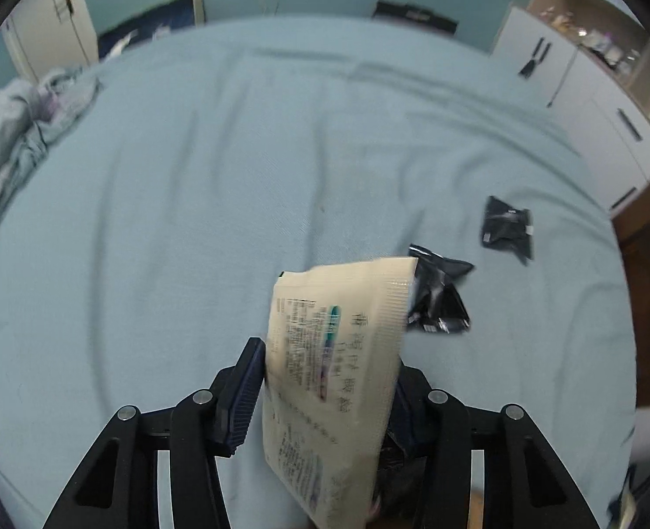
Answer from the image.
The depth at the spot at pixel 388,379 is 64 mm.
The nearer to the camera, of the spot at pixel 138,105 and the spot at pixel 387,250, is the spot at pixel 387,250.
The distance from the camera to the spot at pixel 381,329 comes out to 67 mm.
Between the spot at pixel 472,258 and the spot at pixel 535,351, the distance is 117 mm.
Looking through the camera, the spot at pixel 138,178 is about 238 mm away.
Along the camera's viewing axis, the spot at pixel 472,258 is 227 mm out.
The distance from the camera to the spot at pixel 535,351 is 196 mm.
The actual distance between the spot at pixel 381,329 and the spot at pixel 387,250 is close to 162 mm.
